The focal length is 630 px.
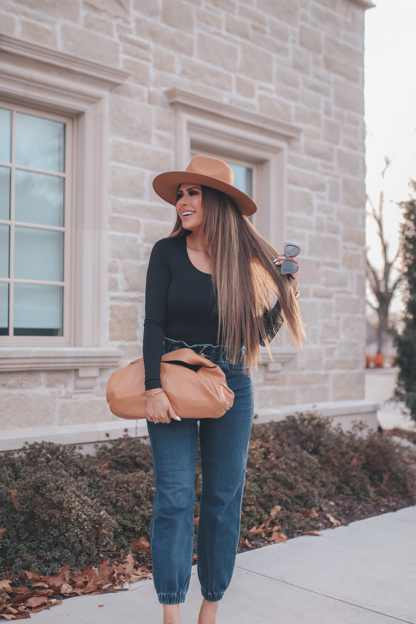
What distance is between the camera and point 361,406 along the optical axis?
683 cm

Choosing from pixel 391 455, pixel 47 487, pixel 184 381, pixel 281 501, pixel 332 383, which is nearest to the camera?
pixel 184 381

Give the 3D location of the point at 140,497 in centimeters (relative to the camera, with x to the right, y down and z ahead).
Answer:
(-41, 113, 379)

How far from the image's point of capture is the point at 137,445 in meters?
4.57

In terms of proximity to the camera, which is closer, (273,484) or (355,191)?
(273,484)

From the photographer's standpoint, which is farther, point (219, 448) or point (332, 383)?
point (332, 383)

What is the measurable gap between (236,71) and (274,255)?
3829mm

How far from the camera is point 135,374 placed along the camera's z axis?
7.86 feet

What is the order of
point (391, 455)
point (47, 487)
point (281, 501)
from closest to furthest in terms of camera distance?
point (47, 487)
point (281, 501)
point (391, 455)

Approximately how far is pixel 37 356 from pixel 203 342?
2.25 metres

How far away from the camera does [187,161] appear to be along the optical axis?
5.51 m

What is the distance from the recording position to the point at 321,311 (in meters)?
6.66

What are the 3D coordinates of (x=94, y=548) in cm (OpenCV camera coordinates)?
(-60, 125, 326)

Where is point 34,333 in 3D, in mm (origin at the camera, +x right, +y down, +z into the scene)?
(-1326, 163, 4761)

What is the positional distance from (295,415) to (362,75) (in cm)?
401

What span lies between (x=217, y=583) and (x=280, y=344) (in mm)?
3798

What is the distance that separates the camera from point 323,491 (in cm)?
475

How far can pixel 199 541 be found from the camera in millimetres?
2529

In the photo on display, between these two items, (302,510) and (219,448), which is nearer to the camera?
(219,448)

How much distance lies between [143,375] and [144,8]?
158 inches

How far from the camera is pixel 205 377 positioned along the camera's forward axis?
2311 mm

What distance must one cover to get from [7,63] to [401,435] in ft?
19.2

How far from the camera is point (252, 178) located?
639 cm
